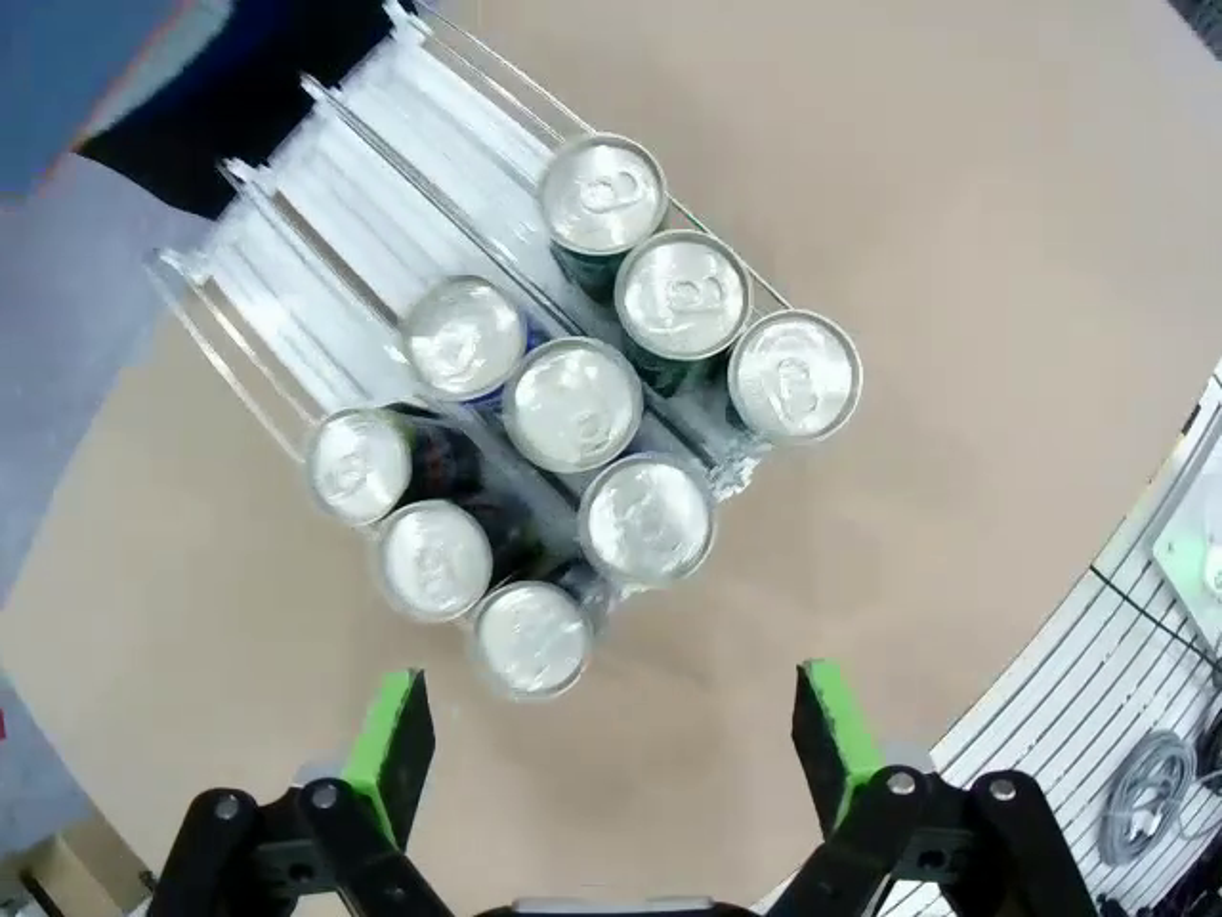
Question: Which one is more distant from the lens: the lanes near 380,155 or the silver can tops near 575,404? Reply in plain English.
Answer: Given the lanes near 380,155 and the silver can tops near 575,404, the farther one from the lens is the lanes.

